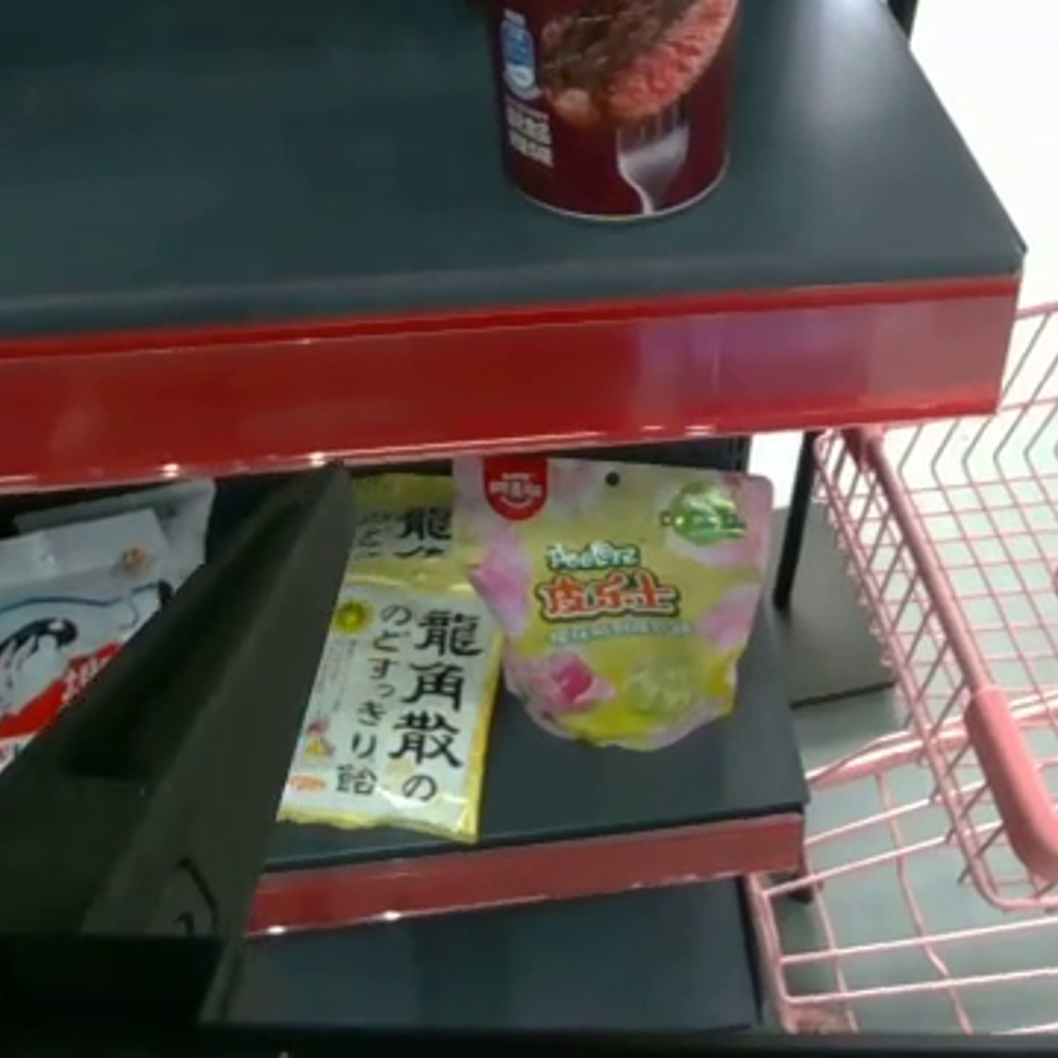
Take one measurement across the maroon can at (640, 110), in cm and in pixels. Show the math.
Physical size ≈ 6.4 cm
Edge pixels: (501, 110), (727, 110)
Size in pixels = 727 - 501 = 226 px
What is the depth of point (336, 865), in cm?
59.2
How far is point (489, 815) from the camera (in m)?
0.623
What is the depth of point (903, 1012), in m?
0.939
